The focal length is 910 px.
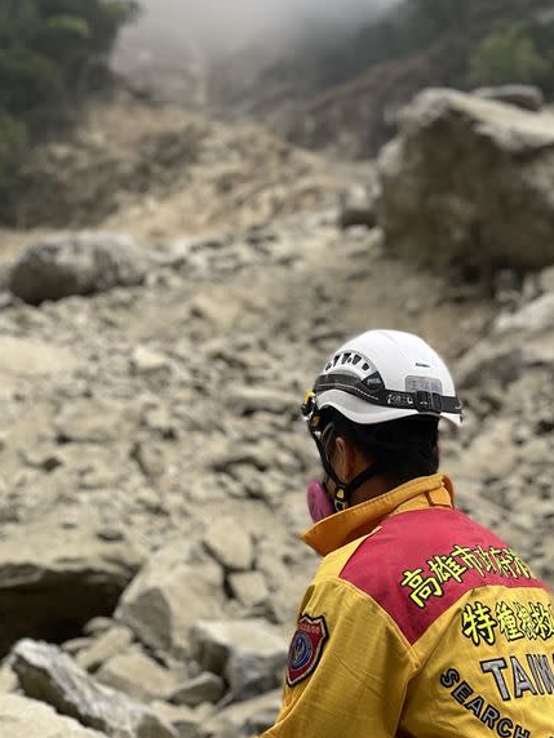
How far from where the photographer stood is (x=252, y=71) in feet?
178

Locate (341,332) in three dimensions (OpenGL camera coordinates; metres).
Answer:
(0.78, 0.44, -11.04)

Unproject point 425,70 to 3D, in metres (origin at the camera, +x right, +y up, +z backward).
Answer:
(6.09, 12.25, -38.19)

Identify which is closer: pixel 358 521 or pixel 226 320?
pixel 358 521

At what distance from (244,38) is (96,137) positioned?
27.9m

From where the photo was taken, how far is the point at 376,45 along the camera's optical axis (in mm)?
46164

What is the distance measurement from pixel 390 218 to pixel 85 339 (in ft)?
14.9

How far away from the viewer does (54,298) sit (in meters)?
12.1

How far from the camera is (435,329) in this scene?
427 inches

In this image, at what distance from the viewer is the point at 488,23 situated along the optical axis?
117 feet

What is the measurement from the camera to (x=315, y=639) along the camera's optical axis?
1.62 metres

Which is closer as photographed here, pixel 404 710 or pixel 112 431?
pixel 404 710

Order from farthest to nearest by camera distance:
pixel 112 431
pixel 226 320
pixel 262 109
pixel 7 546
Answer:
pixel 262 109, pixel 226 320, pixel 112 431, pixel 7 546

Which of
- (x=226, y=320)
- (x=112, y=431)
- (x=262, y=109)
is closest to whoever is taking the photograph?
(x=112, y=431)

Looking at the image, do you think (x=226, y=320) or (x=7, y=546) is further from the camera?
(x=226, y=320)

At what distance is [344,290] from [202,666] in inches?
313

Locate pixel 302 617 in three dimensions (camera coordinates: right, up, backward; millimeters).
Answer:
(49, -470, -1694)

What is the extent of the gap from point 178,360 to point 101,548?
13.4 feet

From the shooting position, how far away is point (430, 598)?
63.9 inches

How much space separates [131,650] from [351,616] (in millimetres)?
3560

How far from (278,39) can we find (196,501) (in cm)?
5514

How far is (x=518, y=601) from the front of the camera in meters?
1.75

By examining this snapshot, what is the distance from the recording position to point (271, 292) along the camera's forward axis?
12268mm
